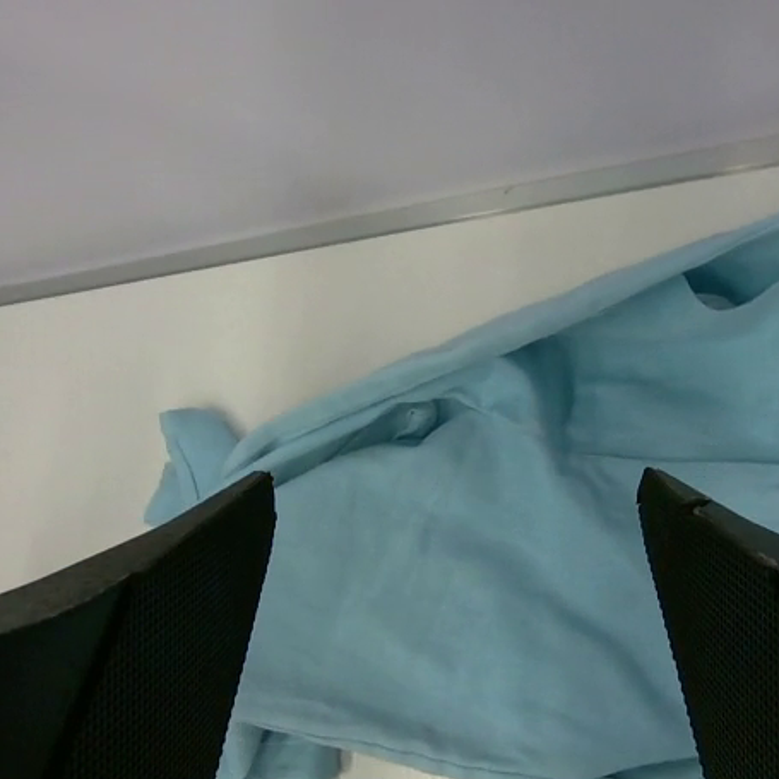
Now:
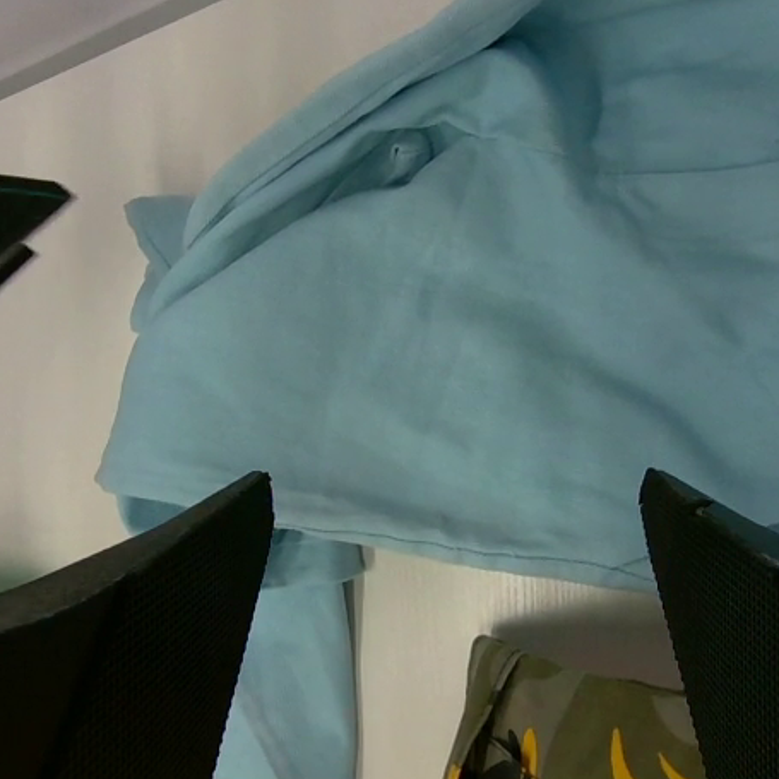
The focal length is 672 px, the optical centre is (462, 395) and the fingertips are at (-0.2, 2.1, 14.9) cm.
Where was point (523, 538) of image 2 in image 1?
[497, 754]
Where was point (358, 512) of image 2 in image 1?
[355, 722]
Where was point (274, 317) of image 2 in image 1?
[298, 541]
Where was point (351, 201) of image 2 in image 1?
[373, 451]
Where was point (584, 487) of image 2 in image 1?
[550, 710]
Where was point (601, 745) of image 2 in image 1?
out of view
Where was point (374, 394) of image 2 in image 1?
[377, 614]
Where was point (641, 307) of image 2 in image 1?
[599, 559]
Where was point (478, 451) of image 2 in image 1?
[461, 671]
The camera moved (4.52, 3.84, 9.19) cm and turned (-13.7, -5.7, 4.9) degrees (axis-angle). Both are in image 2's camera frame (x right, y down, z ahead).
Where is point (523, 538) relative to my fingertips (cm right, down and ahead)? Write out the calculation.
In image 1: (497, 754)
Lens distortion: small
Without the rotation = (497, 754) rotated by (13.7, 5.7, -4.9) degrees = (580, 564)
Shift in x = 580 - 523 = 57 px
Pixels from centre = 580 - 462 = 118 px
Depth = (focal length * move right - pixels from centre * move ahead) / shift = (672 * 4.52 - 118 * 9.19) / 57 = (3037.44 - 1084.42) / 57 = 1953.02 / 57 = 34.3 cm
Right of the camera = (x - centre x) * depth / focal length = (523 - 462) * 34.3 / 672 = 3.1 cm
Down from the camera = (y - centre y) * depth / focal length = (538 - 395) * 34.3 / 672 = 7.3 cm
Offset = (right, down, depth) - fingertips = (3.1, 7.3, 34.3) - (-0.2, 2.1, 14.9) = (3.3, 5.2, 19.4) cm
Between the fingers? no
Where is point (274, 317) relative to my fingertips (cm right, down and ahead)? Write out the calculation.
In image 1: (298, 541)
Lens distortion: small
Without the rotation = (298, 541) rotated by (13.7, 5.7, -4.9) degrees = (376, 387)
Shift in x = 376 - 274 = 102 px
Pixels from centre = 376 - 462 = -86 px
Depth = (focal length * move right - pixels from centre * move ahead) / shift = (672 * 4.52 - (-86) * 9.19) / 102 = (3037.44 - (-790.34)) / 102 = 3827.78 / 102 = 37.5 cm
Right of the camera = (x - centre x) * depth / focal length = (274 - 462) * 37.5 / 672 = -10.5 cm
Down from the camera = (y - centre y) * depth / focal length = (317 - 395) * 37.5 / 672 = -4.4 cm
Offset = (right, down, depth) - fingertips = (-10.5, -4.4, 37.5) - (-0.2, 2.1, 14.9) = (-10.3, -6.5, 22.6) cm
Between the fingers? no
